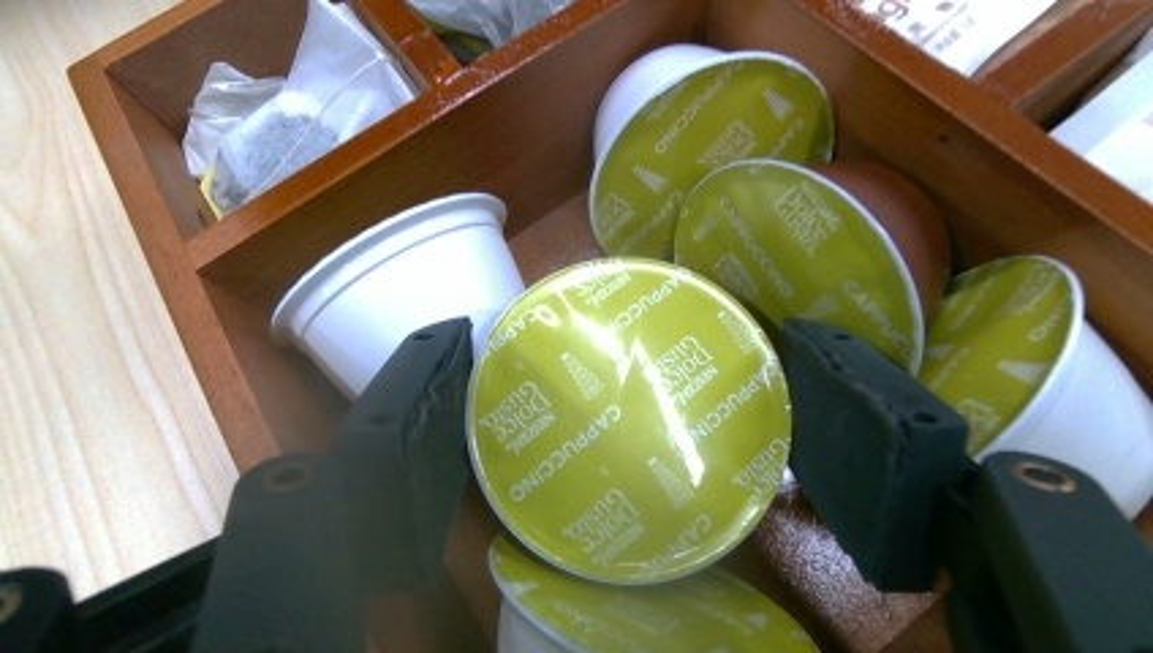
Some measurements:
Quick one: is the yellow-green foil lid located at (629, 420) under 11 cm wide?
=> Yes
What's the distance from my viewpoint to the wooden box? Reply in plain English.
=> It's about 12.4 cm away.
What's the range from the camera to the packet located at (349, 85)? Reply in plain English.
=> I'd say 12.9 cm.
